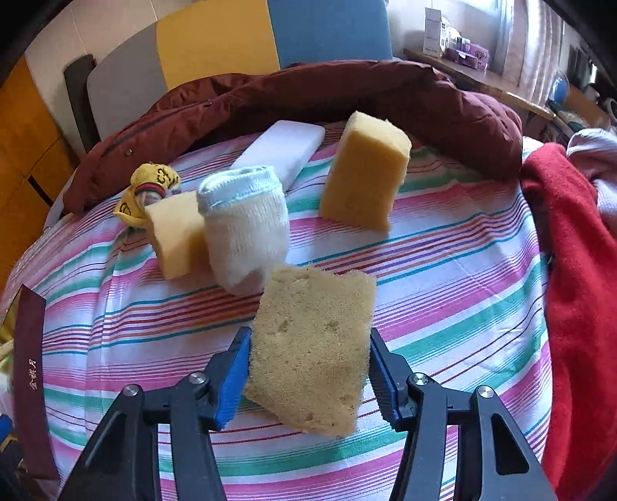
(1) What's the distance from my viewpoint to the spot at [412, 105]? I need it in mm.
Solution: 191 mm
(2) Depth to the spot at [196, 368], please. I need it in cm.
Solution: 13 cm
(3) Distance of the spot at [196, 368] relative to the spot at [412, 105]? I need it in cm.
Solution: 31 cm
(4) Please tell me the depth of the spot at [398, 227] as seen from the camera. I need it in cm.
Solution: 18 cm
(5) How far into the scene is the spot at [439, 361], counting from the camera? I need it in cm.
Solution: 12 cm
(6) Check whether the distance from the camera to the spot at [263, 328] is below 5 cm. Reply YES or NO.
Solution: NO
